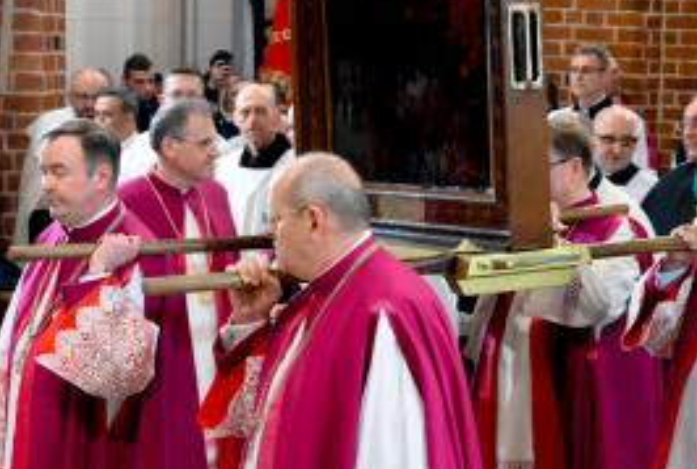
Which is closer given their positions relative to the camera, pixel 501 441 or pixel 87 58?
pixel 501 441

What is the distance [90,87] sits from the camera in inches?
372

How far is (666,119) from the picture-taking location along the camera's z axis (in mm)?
10039

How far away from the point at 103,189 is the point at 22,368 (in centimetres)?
54

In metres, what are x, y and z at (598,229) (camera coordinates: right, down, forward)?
(0.82, -0.02, 5.60)

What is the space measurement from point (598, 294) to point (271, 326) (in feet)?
5.38

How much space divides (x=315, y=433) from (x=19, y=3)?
213 inches

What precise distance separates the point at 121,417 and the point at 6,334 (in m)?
0.41

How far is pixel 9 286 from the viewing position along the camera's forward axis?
779 centimetres

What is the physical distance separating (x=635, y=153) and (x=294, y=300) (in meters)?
5.03

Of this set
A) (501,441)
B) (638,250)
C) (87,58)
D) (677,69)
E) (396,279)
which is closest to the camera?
(396,279)

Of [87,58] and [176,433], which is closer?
[176,433]

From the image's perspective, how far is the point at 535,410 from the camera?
5.42 meters

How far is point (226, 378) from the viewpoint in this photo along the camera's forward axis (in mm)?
4095

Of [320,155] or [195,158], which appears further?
[195,158]

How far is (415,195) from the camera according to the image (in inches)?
175

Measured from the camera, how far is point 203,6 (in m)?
13.7

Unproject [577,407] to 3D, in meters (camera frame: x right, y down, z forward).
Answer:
(0.73, 0.55, 5.46)

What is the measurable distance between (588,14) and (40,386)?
5.77 metres

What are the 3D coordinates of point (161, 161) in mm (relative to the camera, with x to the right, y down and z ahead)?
(-606, -238, 5678)

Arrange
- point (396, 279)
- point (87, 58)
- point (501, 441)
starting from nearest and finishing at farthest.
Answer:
1. point (396, 279)
2. point (501, 441)
3. point (87, 58)

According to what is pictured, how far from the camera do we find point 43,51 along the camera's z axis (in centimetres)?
883

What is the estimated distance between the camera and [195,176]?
5680 millimetres
